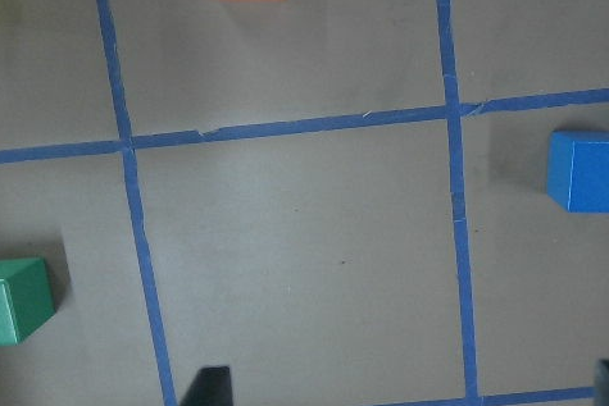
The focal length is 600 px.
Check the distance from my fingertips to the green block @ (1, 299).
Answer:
It measures 0.373 m.
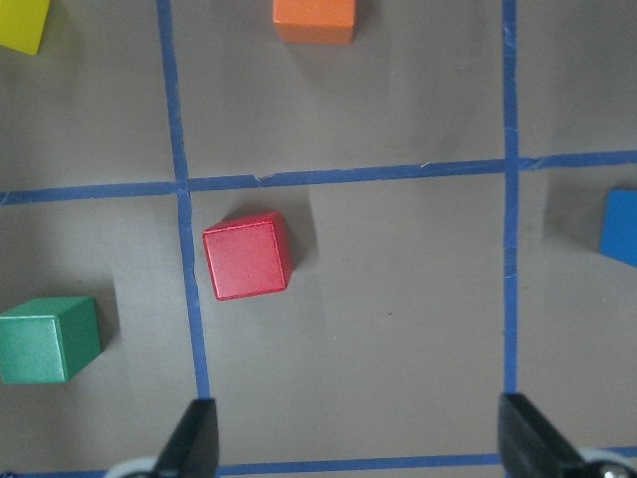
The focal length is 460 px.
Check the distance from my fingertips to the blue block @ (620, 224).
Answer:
It measures 0.267 m.
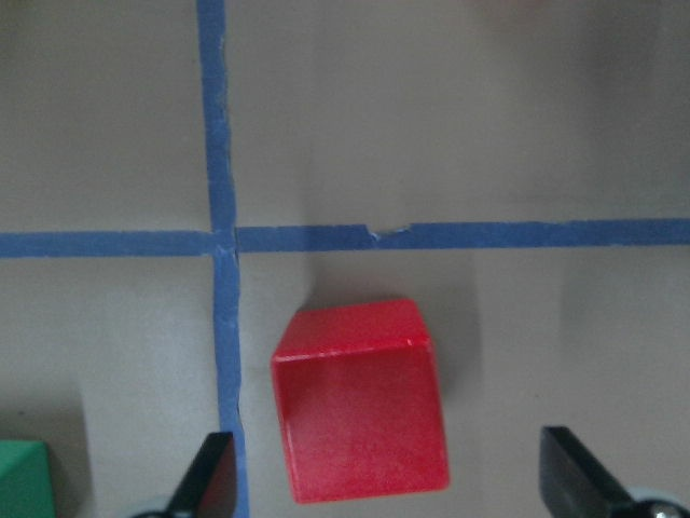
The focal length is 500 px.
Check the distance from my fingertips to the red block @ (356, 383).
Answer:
It measures 0.025 m.
